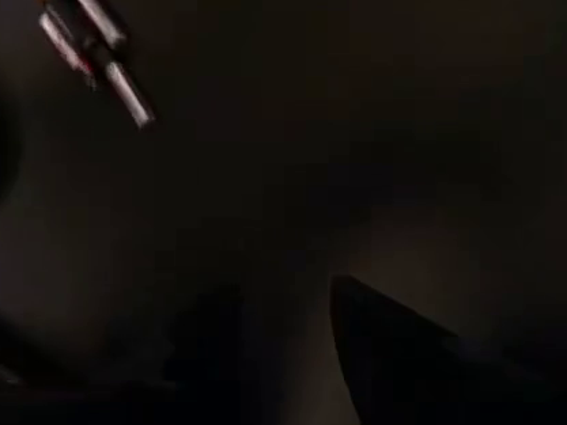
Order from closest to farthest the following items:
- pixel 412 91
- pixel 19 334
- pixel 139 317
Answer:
pixel 412 91, pixel 139 317, pixel 19 334

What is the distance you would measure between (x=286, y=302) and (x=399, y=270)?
5.7 centimetres

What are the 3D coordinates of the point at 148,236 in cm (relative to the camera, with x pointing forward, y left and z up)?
(23.2, 7.3, -1.3)

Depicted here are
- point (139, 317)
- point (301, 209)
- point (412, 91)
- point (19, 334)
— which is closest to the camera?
point (412, 91)

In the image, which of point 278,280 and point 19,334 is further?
point 19,334

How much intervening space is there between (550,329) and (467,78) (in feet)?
0.37

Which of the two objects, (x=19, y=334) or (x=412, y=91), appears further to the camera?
(x=19, y=334)

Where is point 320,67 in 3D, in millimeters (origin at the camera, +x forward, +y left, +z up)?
(197, -16, 64)

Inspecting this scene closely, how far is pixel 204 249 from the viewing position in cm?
22.6

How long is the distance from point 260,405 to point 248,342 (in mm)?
36

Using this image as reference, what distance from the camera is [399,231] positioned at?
203mm

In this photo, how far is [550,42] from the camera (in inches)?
6.96

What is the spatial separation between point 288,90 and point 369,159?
0.05m

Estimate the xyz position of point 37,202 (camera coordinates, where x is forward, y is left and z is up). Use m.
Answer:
(0.245, 0.144, 0.006)

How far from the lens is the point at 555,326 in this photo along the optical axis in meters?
0.20

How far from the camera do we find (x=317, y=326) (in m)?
0.22

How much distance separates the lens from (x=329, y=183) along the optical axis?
20.5 cm

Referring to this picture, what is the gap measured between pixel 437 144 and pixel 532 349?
98 millimetres

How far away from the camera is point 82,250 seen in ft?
0.80

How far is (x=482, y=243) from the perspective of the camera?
0.20m

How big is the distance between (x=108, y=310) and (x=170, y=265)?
0.05 m

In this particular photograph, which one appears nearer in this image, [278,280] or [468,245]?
[468,245]

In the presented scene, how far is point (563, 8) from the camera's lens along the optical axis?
0.17m
